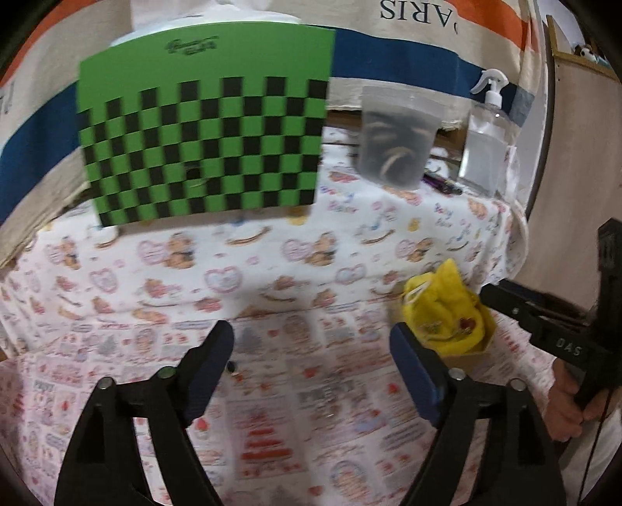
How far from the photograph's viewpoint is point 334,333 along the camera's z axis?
0.250 metres

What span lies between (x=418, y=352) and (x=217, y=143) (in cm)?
15.6

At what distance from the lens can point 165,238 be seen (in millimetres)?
175

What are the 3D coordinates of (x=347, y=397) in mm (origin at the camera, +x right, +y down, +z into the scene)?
(35, 124, 189)

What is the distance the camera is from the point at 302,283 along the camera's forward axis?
24.9 cm

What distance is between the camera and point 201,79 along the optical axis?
0.326ft

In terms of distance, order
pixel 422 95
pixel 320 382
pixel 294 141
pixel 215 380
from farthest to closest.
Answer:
pixel 422 95 → pixel 320 382 → pixel 294 141 → pixel 215 380

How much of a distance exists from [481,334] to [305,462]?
8.88 inches

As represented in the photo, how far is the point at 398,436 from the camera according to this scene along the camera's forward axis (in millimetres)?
153

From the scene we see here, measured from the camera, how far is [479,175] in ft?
0.947

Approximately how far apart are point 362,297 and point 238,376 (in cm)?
17.6

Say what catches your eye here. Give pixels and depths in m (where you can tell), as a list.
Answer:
- jewelry box (462, 350)
- tablecloth (271, 272): 0.227 m

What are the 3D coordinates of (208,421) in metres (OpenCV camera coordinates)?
(-0.084, 0.136, 0.154)

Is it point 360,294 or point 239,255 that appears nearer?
point 239,255

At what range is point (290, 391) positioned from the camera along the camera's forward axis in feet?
0.630

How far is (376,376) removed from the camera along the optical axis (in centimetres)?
20.8

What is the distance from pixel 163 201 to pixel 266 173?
76 millimetres

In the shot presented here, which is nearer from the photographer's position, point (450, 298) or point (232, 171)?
point (232, 171)
